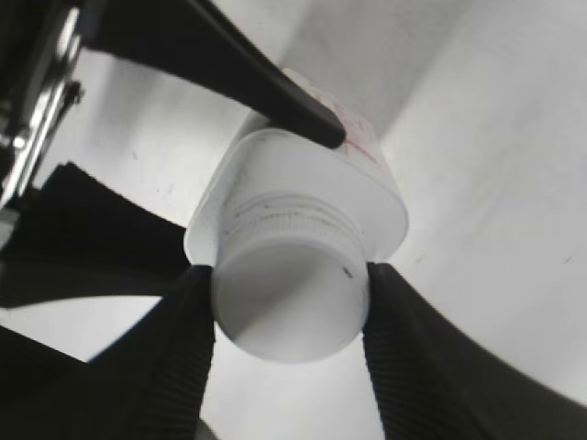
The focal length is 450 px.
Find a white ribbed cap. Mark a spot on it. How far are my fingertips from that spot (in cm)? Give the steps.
Where the fingertips would meet: at (291, 297), depth ≈ 12.1 cm
White ribbed cap: at (289, 298), depth ≈ 10.3 cm
Forward = object depth - fingertip depth = 10.3 - 12.1 = -1.8 cm
Right of the fingertips ≈ 0.0 cm
Down from the fingertips ≈ -0.4 cm
Straight-line distance = √(forward² + right² + down²) = √((-1.8)² + 0.0² + (-0.4)²) = 1.8 cm
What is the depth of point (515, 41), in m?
0.192
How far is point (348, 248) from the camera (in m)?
0.103
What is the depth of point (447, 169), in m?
0.217
